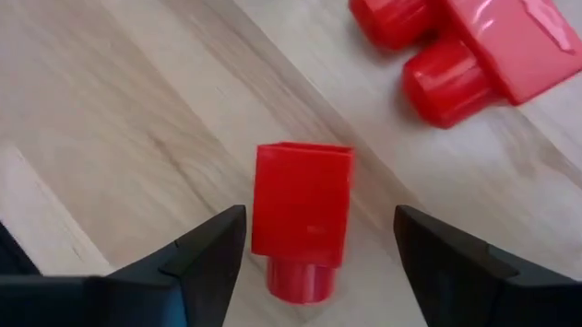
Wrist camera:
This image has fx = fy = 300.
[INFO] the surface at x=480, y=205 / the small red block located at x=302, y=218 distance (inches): 2.7
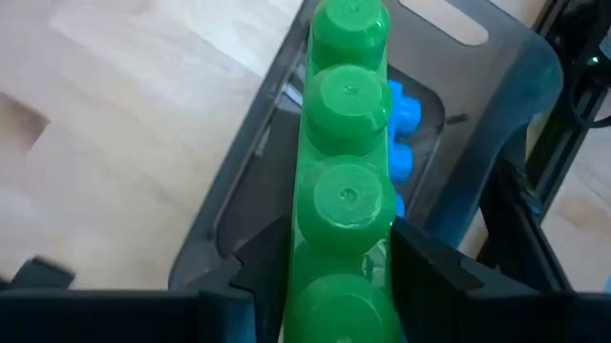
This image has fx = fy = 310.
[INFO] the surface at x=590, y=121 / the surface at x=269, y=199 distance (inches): 10.0
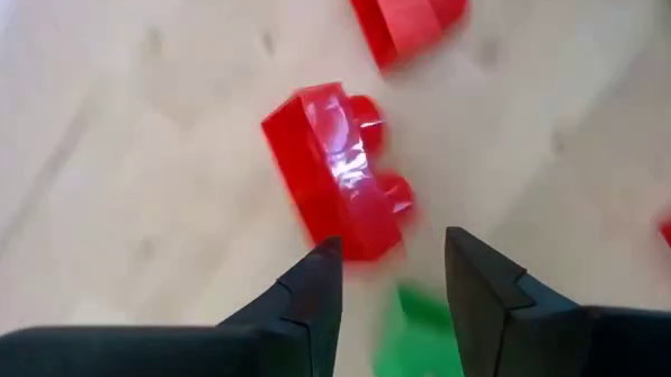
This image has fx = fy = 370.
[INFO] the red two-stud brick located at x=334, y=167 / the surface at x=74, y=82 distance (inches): 4.9
